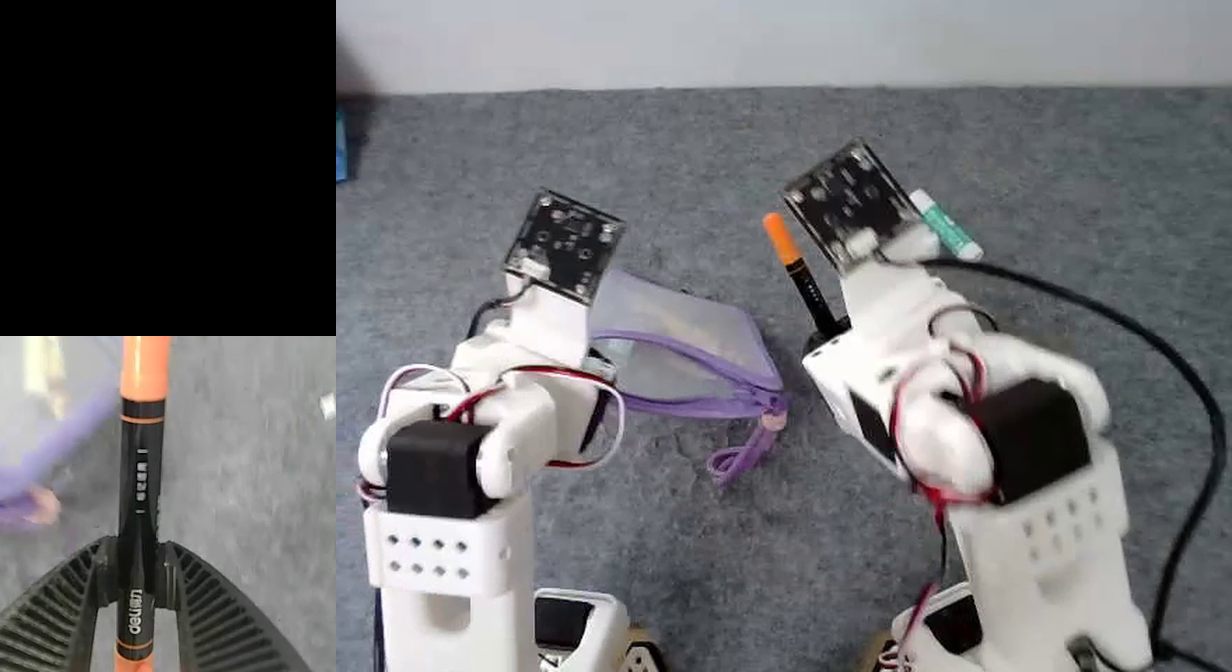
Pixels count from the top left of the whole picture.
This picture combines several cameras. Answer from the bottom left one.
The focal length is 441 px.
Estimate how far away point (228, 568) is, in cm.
31.7
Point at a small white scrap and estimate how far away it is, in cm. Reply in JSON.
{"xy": [327, 406], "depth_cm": 34.3}
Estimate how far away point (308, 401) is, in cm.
34.2
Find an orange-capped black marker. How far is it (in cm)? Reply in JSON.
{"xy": [143, 413], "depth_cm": 11.7}
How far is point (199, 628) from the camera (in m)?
0.10
